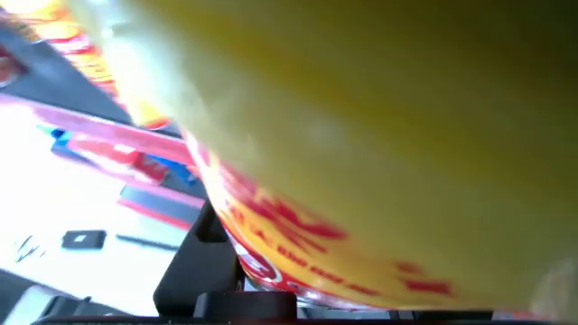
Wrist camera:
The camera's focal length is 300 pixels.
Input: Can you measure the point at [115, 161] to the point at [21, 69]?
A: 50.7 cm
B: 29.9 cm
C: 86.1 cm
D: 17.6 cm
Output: B
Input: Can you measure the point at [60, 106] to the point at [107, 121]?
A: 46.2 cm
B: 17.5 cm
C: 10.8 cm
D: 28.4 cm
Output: C
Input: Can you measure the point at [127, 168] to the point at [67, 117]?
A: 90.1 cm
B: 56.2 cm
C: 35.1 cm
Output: C
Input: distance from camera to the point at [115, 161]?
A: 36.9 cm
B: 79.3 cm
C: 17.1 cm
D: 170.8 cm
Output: B
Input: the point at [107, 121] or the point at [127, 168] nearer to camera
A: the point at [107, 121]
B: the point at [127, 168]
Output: A
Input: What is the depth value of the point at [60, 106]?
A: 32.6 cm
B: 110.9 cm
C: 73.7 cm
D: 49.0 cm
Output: D
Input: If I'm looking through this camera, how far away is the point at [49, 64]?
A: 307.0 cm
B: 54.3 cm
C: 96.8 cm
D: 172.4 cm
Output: B
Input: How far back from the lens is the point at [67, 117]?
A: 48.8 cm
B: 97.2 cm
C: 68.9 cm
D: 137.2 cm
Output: A
